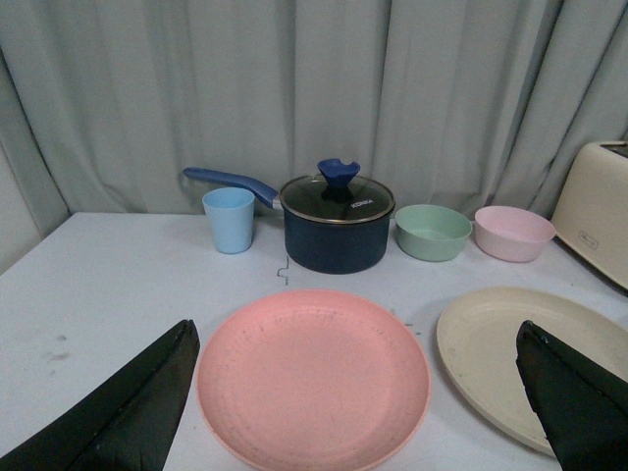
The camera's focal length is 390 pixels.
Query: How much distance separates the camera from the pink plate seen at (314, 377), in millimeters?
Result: 410 millimeters
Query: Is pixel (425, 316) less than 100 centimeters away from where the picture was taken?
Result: yes
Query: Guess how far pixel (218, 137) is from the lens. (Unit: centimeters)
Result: 60.3 centimeters
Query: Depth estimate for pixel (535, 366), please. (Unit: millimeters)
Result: 92 millimeters
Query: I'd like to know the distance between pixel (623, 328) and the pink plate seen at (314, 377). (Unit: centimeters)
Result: 35.5 centimeters
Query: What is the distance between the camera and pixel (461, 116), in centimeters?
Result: 59.9 centimeters
